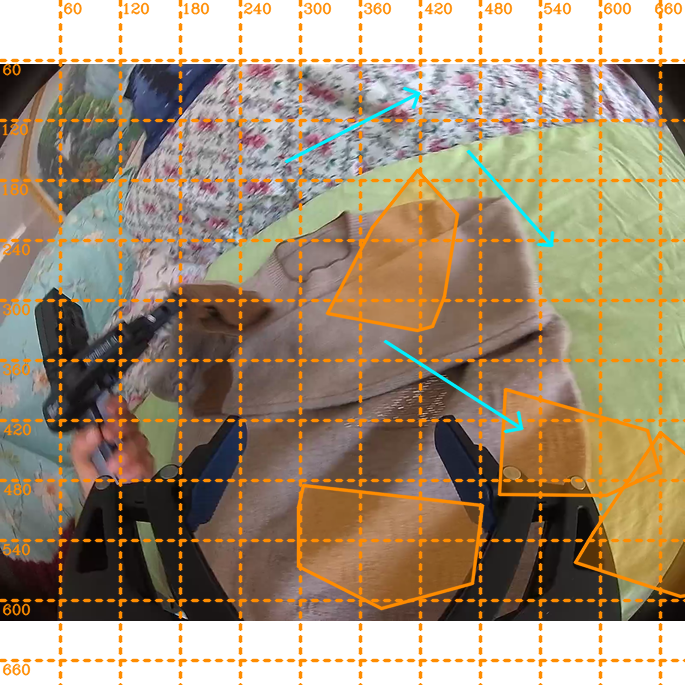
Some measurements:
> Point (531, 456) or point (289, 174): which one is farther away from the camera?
point (289, 174)
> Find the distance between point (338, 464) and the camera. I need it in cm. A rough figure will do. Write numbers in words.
eighteen centimetres
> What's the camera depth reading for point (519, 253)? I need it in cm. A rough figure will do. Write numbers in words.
seventeen centimetres
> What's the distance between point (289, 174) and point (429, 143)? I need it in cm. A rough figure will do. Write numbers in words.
twenty-six centimetres
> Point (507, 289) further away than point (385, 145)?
no
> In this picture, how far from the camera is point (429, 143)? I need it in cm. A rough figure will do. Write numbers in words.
thirty-two centimetres
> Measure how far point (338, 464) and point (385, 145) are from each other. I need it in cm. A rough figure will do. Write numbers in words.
forty-six centimetres
